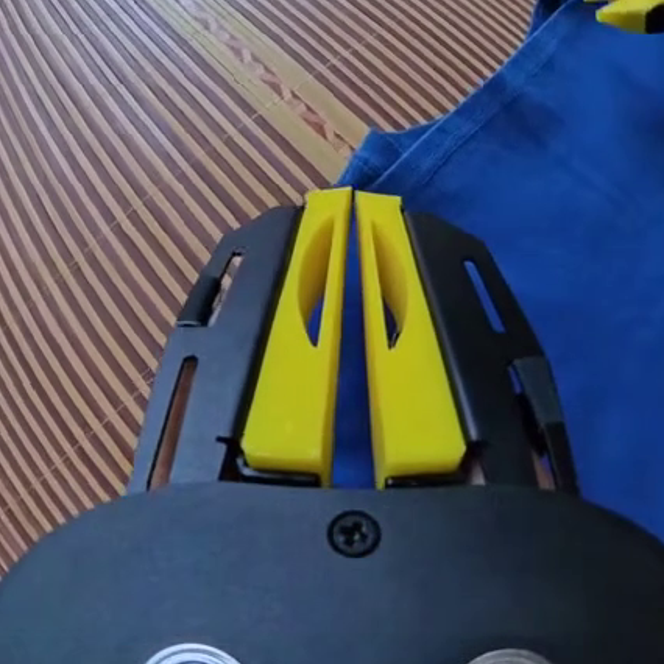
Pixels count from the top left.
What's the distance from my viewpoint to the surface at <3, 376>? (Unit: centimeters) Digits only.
26.2

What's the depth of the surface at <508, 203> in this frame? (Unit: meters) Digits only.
0.280

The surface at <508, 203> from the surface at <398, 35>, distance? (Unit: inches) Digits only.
6.8

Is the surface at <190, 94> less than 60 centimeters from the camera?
Yes

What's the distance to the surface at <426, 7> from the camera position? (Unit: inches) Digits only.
12.1

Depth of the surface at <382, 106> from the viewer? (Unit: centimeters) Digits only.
29.3

